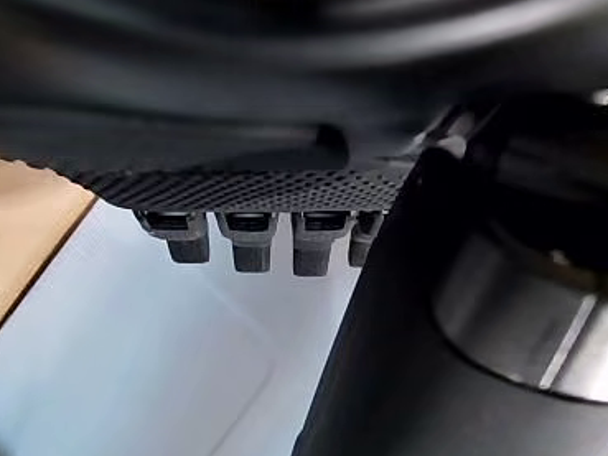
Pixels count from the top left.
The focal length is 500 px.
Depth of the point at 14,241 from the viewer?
38.1 cm
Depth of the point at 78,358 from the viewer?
34.6 cm
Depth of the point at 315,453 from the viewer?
7.0 cm
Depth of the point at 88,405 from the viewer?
32.3 cm
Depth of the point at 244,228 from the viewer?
14.5 cm
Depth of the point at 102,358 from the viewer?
33.7 cm
